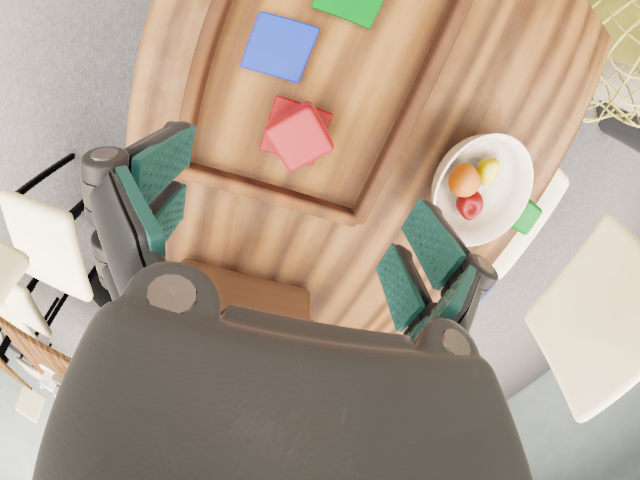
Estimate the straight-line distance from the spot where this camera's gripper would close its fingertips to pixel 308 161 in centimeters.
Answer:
11.5

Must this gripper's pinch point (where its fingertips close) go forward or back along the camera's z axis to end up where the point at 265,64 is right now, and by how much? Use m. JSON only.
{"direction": "forward", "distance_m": 0.082}

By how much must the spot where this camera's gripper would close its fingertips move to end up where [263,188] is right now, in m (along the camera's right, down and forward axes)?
(-0.049, -0.038, 0.147)

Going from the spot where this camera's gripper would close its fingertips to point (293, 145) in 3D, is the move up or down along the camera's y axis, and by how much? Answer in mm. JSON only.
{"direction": "up", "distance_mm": 65}

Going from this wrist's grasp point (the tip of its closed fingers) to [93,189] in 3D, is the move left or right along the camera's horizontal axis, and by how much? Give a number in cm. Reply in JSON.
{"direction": "left", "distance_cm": 5.2}

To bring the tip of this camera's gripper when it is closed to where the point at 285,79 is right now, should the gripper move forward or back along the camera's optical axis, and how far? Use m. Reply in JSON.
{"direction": "forward", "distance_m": 0.094}

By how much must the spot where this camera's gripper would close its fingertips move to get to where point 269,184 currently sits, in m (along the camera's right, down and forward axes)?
(-0.045, -0.045, 0.158)

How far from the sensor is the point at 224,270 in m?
0.361

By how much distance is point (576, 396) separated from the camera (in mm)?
383

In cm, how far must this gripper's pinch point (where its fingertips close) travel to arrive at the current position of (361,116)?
17.3

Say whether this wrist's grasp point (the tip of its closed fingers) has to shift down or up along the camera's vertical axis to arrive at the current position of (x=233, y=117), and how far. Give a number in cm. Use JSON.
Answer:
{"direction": "up", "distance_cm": 10.8}

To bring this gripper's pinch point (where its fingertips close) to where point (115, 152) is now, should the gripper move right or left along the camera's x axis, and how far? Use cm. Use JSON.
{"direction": "left", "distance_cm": 4.9}

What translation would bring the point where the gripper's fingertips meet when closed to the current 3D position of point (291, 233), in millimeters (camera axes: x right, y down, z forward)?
(-26, 8, 218)

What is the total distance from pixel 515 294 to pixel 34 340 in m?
2.952

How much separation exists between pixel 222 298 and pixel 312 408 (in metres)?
0.323

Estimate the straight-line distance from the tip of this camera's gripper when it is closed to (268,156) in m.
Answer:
0.167

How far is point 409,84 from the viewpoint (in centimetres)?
23.1

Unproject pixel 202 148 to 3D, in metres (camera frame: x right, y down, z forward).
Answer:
(-0.126, -0.098, 0.259)

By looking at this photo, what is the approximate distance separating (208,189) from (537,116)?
44.5 cm

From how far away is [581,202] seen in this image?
1209 millimetres
